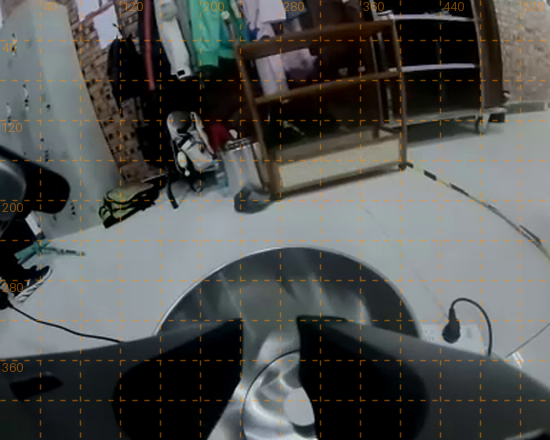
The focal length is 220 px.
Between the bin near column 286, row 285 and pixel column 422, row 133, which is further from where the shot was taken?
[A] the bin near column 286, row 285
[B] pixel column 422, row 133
B
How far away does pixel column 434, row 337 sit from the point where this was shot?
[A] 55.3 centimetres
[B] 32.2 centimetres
B
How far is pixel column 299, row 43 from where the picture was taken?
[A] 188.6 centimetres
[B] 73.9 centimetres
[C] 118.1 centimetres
B
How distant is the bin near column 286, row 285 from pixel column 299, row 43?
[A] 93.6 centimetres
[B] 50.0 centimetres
A
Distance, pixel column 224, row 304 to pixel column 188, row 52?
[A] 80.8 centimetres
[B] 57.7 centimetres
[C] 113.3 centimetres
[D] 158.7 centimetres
C
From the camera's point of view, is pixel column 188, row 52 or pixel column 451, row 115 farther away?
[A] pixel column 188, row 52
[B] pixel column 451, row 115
B
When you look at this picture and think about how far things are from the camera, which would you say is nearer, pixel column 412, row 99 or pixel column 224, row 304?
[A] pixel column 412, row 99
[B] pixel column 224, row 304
B
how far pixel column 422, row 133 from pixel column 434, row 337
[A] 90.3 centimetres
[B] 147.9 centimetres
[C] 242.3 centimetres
B
